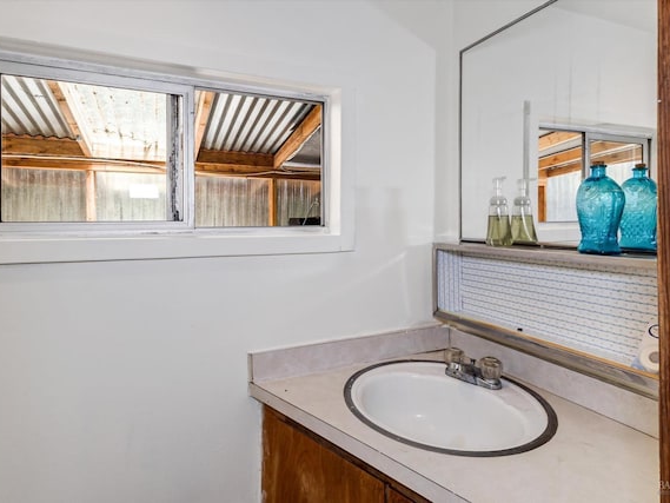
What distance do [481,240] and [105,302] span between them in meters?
1.22

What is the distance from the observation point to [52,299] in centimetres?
112

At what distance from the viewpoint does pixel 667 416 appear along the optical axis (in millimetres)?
596

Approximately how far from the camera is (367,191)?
1.55m

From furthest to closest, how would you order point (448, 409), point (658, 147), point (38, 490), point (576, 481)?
point (448, 409), point (38, 490), point (576, 481), point (658, 147)

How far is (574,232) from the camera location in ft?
4.15

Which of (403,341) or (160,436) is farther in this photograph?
(403,341)

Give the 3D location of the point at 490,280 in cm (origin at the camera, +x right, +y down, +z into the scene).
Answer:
(54, 10, 157)

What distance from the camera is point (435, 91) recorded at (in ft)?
5.51

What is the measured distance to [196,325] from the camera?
50.9 inches

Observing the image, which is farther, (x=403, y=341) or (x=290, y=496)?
(x=403, y=341)

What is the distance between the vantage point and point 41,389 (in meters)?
1.11

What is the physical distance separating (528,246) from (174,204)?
109 cm

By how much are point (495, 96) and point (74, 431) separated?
1.63m

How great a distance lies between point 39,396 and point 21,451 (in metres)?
0.14

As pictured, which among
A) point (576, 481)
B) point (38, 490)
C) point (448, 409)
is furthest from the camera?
point (448, 409)

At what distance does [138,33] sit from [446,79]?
108 centimetres

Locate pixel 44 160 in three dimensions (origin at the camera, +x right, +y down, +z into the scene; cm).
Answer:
(-80, -25, 120)

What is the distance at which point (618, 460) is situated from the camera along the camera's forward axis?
97 centimetres

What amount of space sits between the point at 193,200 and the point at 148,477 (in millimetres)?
801

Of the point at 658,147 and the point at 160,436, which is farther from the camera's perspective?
the point at 160,436

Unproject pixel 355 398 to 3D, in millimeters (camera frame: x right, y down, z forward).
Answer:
(56, 414, 1256)

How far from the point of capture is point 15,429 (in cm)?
108
